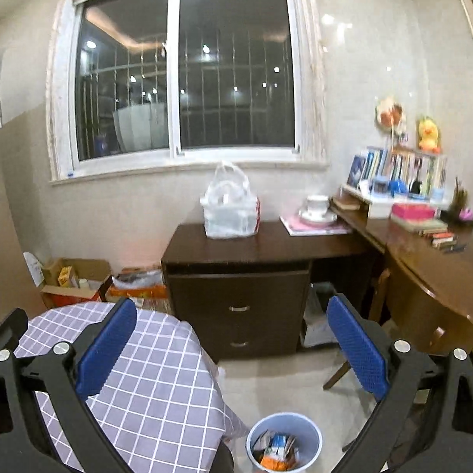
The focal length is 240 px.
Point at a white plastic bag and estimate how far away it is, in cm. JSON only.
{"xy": [231, 210], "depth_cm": 101.8}
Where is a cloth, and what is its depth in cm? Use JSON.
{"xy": [160, 408], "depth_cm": 29.9}
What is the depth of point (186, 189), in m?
1.202
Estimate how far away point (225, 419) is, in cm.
30.0
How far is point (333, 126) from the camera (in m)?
1.083
